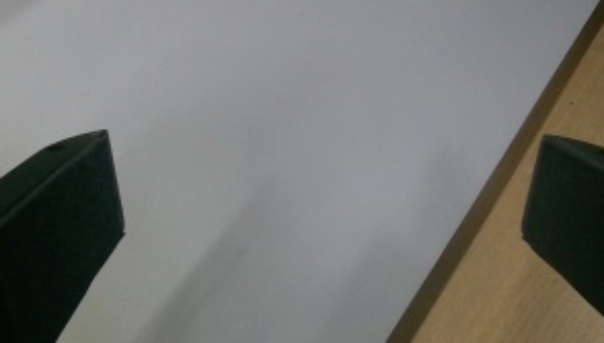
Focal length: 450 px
So how far away from us is point (555, 298) in this picture? (in cm)
=> 13.5 centimeters
I want to know how far point (325, 255) is from the camera. (in cm)
=> 12.6 centimeters
Find the distance between point (15, 155) and the camera. (in cm)
=> 14.7 centimeters
